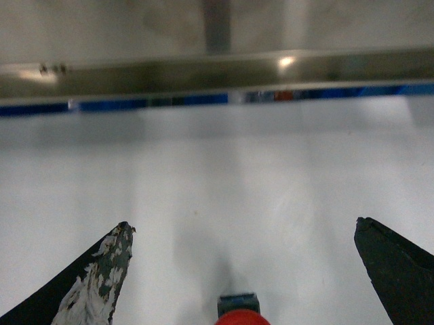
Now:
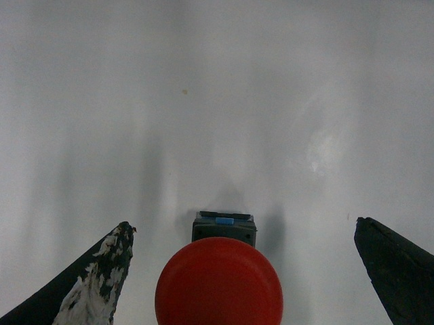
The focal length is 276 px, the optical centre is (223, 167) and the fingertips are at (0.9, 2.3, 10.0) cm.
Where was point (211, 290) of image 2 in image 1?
out of view
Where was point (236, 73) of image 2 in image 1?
[229, 195]
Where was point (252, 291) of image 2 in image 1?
out of view
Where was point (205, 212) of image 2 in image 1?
[223, 297]
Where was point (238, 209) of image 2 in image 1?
[245, 290]
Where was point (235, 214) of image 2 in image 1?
[243, 294]
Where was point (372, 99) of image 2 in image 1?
[320, 195]
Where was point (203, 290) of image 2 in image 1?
out of view
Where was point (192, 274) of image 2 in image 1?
out of view
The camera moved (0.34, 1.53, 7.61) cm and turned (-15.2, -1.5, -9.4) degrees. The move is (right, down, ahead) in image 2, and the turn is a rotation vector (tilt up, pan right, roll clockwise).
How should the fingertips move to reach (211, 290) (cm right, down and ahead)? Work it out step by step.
Match in image 1: out of view, so can't triangulate
Estimated depth ≈ 8.6 cm
Right of the camera = (x − centre x) × depth ÷ focal length = (211 − 223) × 8.6 ÷ 276 = -0.4 cm
Down from the camera = (y − centre y) × depth ÷ focal length = (290 − 167) × 8.6 ÷ 276 = 3.8 cm
From the fingertips = (right, down, depth) − fingertips = (-0.4, 3.8, 8.6) − (0.9, 2.3, 10.0) = (-1.3, 1.5, -1.4) cm
Between the fingers? yes
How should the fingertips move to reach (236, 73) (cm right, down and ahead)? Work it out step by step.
Match in image 1: (229, 195)
Lens distortion: small
Corrected for the turn = (229, 195) rotated by (15.2, 1.5, 9.4) degrees = (238, 123)
Parallax in y = 123 − 73 = 50 px
Pixels from centre = 123 − 167 = -44 px
Depth = (focal length × move down − pixels from centre × move ahead) ÷ parallax = (276 × 1.53 − (-44) × 7.61) ÷ 50 = (422.28 − (-334.84)) ÷ 50 = 757.12 ÷ 50 = 15.1 cm
Right of the camera = (x − centre x) × depth ÷ focal length = (236 − 223) × 15.1 ÷ 276 = 0.7 cm
Down from the camera = (y − centre y) × depth ÷ focal length = (73 − 167) × 15.1 ÷ 276 = -5.1 cm
From the fingertips = (right, down, depth) − fingertips = (0.7, -5.1, 15.1) − (0.9, 2.3, 10.0) = (-0.2, -7.4, 5.1) cm
Between the fingers? no
